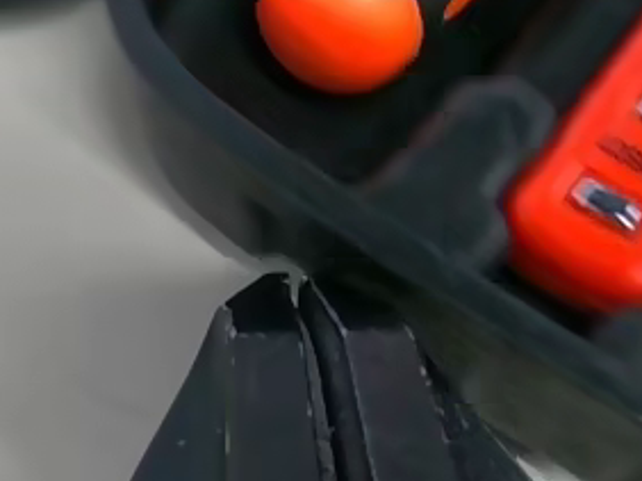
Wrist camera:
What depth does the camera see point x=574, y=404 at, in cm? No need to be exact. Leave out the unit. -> 8
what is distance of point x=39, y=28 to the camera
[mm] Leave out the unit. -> 125
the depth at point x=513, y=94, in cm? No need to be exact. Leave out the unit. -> 10
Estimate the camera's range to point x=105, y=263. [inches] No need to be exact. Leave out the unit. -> 4
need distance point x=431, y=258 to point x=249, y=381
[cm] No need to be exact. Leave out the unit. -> 2
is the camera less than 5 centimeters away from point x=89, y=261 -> no
